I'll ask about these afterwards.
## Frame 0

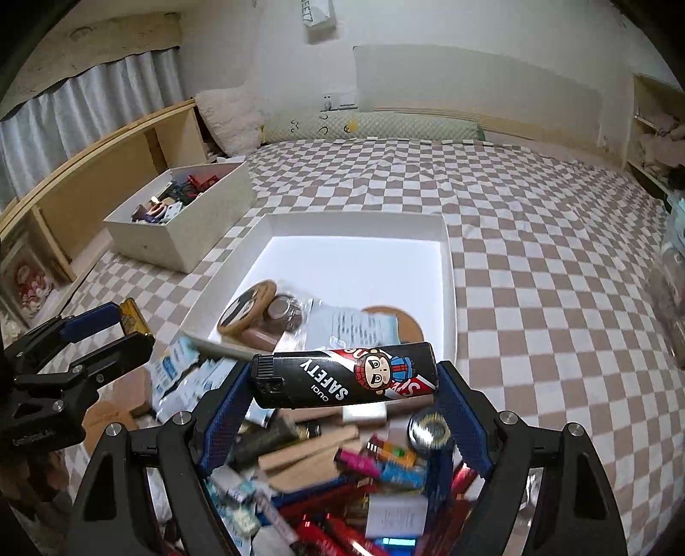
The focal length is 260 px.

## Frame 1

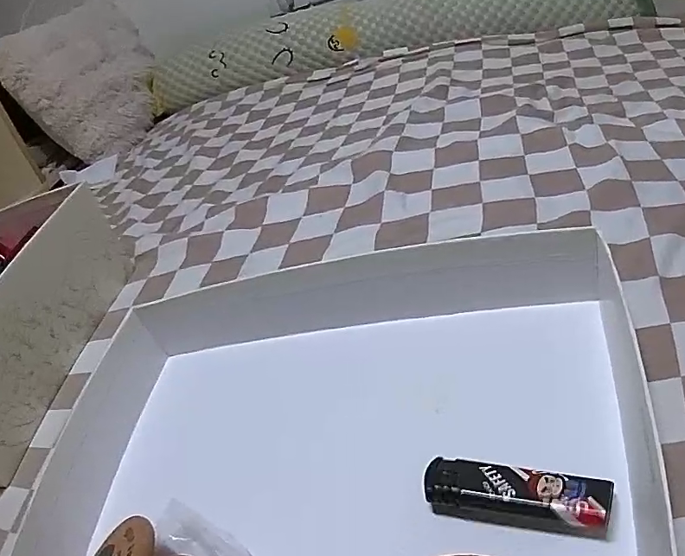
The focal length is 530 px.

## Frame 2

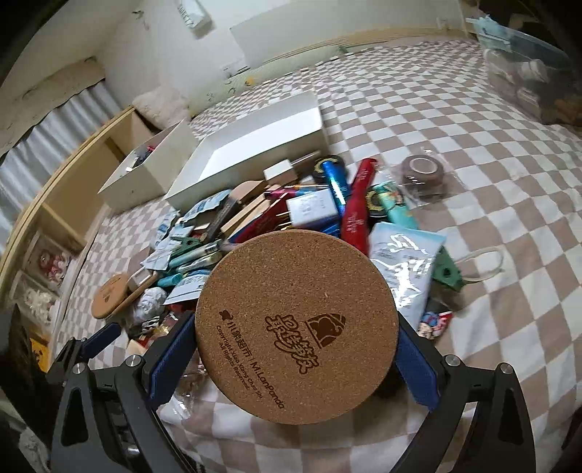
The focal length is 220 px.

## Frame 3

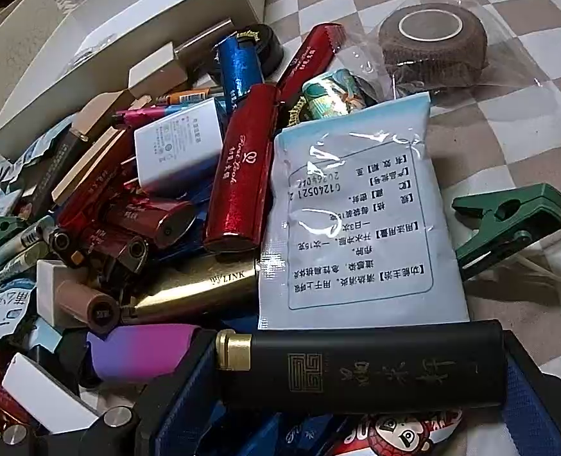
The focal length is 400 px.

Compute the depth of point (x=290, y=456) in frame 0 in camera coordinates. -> 20.0 cm
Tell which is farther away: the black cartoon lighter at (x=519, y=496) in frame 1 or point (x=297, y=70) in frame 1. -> point (x=297, y=70) in frame 1
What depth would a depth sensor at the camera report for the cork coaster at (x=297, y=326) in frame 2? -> 9.1 cm
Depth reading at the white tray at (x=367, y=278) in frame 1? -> 31.4 cm
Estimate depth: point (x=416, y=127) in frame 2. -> 27.8 cm
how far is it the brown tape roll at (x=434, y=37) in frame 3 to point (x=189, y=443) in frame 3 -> 17.1 cm
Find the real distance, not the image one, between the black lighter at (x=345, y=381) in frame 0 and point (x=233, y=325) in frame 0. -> 22.0 cm
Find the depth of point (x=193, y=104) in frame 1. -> 96.1 cm
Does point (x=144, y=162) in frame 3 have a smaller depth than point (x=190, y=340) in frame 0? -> yes
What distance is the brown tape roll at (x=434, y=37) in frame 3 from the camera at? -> 14.7 cm
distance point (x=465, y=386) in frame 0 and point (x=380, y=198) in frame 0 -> 49.3 cm
